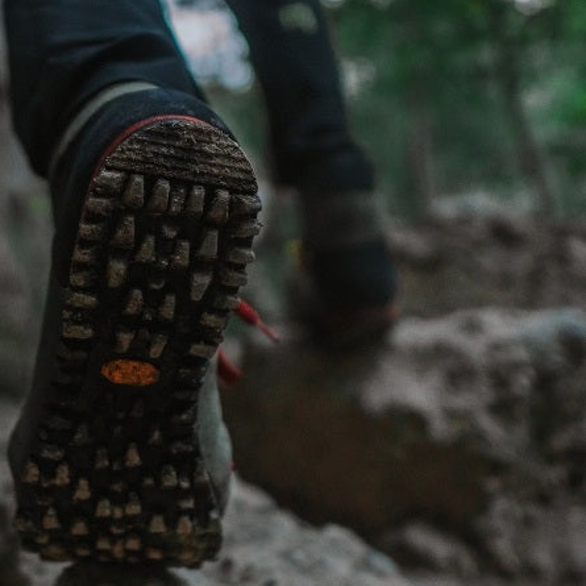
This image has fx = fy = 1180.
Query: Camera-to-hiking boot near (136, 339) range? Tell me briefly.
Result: Roughly 23.9 in.
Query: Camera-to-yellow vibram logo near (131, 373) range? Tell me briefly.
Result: Roughly 24.3 in.
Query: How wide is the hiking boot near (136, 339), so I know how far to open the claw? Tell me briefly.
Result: 3.5 in
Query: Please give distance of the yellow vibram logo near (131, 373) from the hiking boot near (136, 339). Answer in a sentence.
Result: I'd say 0.9 in.
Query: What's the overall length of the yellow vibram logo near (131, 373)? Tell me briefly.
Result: Probably 1.2 in.
